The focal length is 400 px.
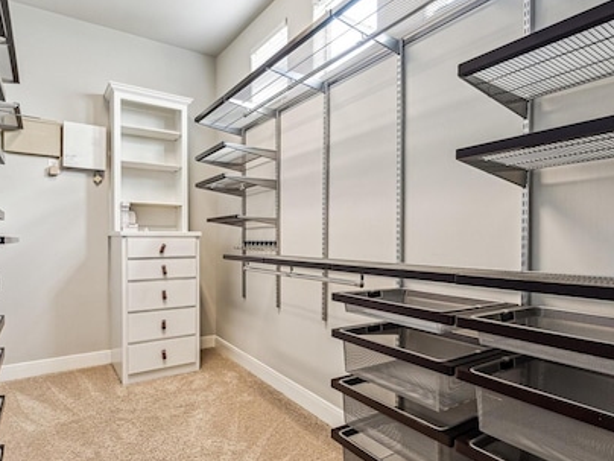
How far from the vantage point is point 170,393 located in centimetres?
251

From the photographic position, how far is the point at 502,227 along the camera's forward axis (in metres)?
1.42

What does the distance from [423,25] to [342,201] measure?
856mm

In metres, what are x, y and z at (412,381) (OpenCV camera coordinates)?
(0.35, 0.51, 1.30)

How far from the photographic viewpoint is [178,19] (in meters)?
3.11

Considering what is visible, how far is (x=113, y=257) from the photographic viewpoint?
119 inches

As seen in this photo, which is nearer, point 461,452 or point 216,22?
point 461,452

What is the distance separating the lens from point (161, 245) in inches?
111

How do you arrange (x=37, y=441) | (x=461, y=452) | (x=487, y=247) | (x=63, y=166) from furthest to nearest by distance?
(x=63, y=166) → (x=37, y=441) → (x=487, y=247) → (x=461, y=452)

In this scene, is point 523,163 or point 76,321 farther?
point 76,321

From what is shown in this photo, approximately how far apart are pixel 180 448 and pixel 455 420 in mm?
1354

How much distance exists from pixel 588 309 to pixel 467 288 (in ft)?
1.31

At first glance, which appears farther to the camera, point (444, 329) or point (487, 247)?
point (487, 247)

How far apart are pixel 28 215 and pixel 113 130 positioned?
0.89 m

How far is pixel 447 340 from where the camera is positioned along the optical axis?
4.58 ft

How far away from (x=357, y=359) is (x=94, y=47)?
125 inches

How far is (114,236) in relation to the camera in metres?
2.95

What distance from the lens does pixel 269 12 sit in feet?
9.60

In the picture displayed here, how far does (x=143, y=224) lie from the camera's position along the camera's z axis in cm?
330

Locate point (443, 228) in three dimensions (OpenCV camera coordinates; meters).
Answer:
(0.55, 0.00, 1.62)

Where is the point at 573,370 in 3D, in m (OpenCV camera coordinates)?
(0.76, 0.40, 1.12)

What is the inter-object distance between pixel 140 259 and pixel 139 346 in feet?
2.00

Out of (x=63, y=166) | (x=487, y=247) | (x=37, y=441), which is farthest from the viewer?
(x=63, y=166)
